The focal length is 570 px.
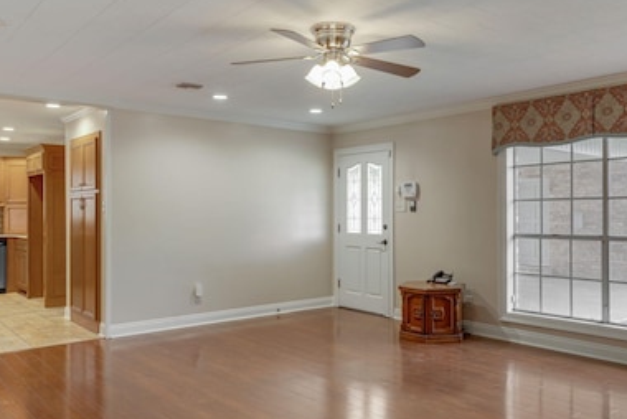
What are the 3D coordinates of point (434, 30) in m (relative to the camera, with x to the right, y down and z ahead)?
(0.78, -1.15, 3.66)

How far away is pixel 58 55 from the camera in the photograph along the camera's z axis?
431 cm

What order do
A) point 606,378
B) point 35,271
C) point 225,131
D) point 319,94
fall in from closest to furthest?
point 606,378 < point 319,94 < point 225,131 < point 35,271

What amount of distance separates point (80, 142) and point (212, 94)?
6.31 feet

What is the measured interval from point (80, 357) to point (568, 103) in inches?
197

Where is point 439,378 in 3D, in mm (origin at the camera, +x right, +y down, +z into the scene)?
(996, 1331, 4486)

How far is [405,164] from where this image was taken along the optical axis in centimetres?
681

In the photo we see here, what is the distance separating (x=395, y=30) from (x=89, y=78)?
283 cm

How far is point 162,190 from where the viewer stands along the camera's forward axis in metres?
6.37

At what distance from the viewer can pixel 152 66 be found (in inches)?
182

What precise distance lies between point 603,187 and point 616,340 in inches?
53.4

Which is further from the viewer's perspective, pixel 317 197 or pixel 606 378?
pixel 317 197

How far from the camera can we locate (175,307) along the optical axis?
254 inches

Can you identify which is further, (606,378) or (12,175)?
(12,175)

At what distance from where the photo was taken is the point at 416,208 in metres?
6.70

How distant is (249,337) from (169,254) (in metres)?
1.32

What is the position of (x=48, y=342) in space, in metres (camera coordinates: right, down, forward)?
(-2.66, 1.34, 5.86)

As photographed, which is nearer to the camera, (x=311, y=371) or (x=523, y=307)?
(x=311, y=371)

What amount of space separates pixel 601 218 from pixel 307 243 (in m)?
3.68

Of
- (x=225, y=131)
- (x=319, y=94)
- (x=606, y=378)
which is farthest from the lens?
(x=225, y=131)

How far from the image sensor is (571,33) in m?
3.74

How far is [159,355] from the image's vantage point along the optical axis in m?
5.26

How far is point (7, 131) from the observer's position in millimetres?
8139
